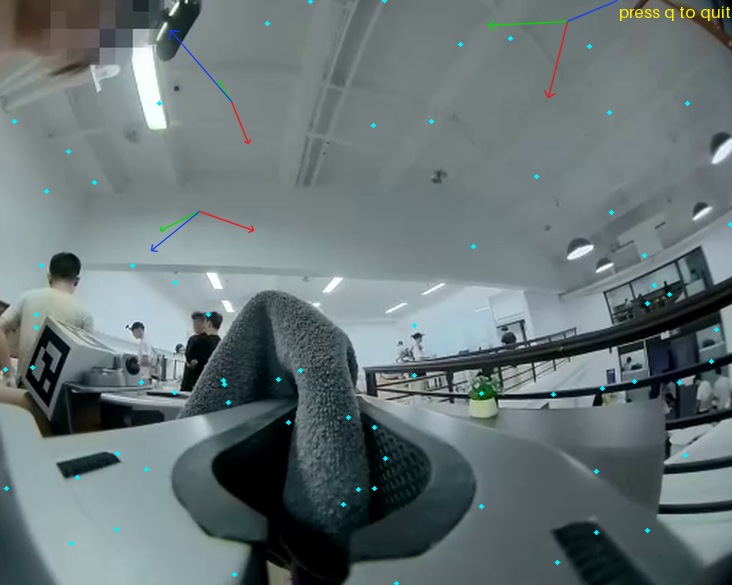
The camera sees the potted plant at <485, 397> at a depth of 0.91 m.
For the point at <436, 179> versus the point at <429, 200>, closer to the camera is the point at <436, 179>.
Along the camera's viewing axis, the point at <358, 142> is 2.48 m out.
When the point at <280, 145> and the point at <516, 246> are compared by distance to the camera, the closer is the point at <280, 145>.
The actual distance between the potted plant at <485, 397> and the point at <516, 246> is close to 4.78 m.
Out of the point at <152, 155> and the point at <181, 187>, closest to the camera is the point at <152, 155>.
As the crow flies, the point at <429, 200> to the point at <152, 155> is 4.12 m.
